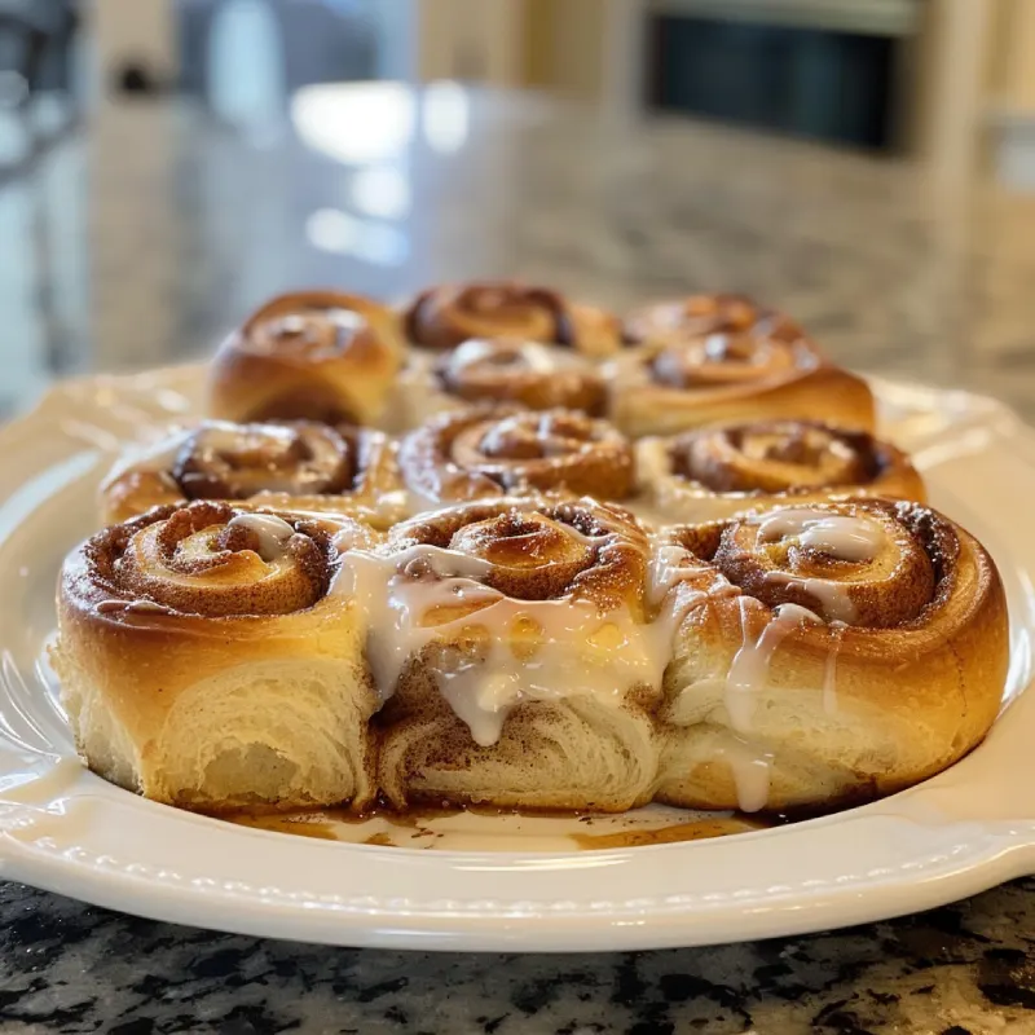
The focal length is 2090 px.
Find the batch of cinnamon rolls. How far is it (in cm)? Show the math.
Location: (525, 573)
Edge pixels: (66, 567), (998, 580)
Size in pixels = √((998 - 66)² + (580 - 567)²) = 932 px
Actual size ≈ 21.9 cm
Depth = focal length · actual size / size in pixels = 2090 · 21.9 / 932 = 49.1 cm
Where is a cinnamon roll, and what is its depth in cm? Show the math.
Location: (826, 655)
Edge pixels: (660, 714), (1002, 593)
Size in pixels = √((1002 - 660)² + (714 - 593)²) = 363 px
Actual size ≈ 8.3 cm
Depth = focal length · actual size / size in pixels = 2090 · 8.3 / 363 = 47.8 cm
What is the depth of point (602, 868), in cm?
42.3
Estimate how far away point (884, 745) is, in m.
0.470
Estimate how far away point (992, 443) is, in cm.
66.5
